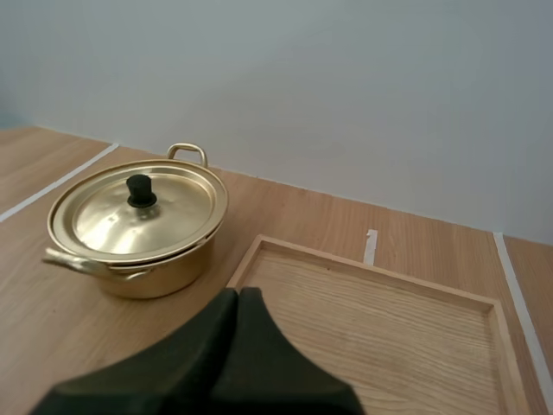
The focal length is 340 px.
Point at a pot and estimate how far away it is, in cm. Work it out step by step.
Location: (135, 226)
Edge pixels: (49, 263), (228, 198)
Size in the image = sqrt((228 - 49)**2 + (263 - 198)**2) = 190 px
Actual size ~ 16.6 cm
Distance from the camera = focal length * actual size / size in the image = 340 * 16.6 / 190 = 29.7 cm
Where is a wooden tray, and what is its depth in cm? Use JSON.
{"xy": [421, 347], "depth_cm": 30.1}
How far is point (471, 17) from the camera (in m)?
0.328
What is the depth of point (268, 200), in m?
0.482
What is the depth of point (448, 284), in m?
0.371
